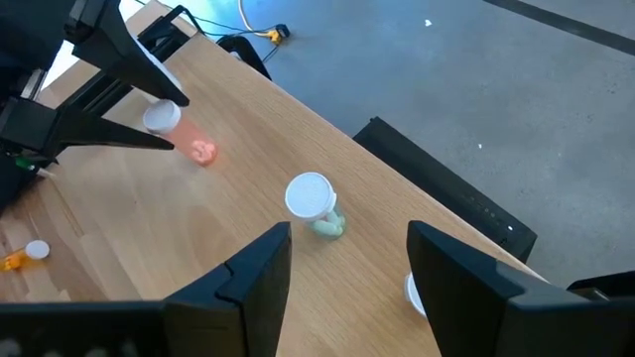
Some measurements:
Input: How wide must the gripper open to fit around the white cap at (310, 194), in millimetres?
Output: about 26 millimetres
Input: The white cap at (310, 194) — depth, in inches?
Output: about 6.9 inches
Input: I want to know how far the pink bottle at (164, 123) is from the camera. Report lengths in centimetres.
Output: about 25.6 centimetres
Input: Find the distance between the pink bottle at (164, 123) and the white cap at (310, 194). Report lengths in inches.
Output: about 6.1 inches
